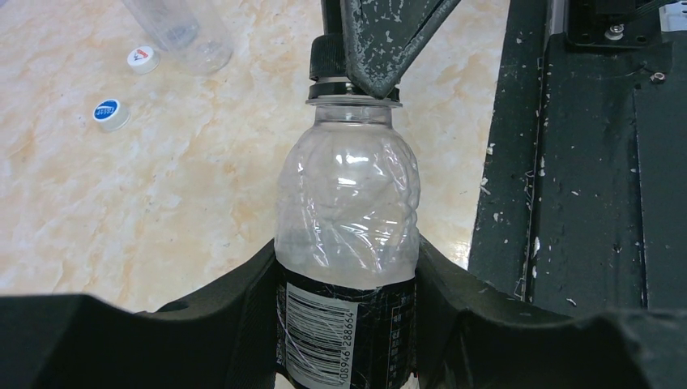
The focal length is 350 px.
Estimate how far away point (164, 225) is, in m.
0.29
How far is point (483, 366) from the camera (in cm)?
7.0
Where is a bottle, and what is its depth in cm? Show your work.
Pixel: (347, 239)
Edges: (277, 211), (415, 211)
Span in pixels = 415 - 277 = 138 px
Physical span ~ 4.3 cm
Depth = focal length * physical span / span in pixels = 350 * 4.3 / 138 = 10.9 cm
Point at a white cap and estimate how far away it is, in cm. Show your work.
Pixel: (144, 58)
Edges: (132, 68), (154, 51)
Span in pixels = sqrt((154 - 132)**2 + (68 - 51)**2) = 28 px
Physical span ~ 3.0 cm
Depth = focal length * physical span / span in pixels = 350 * 3.0 / 28 = 37.5 cm
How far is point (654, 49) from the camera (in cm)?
28.3
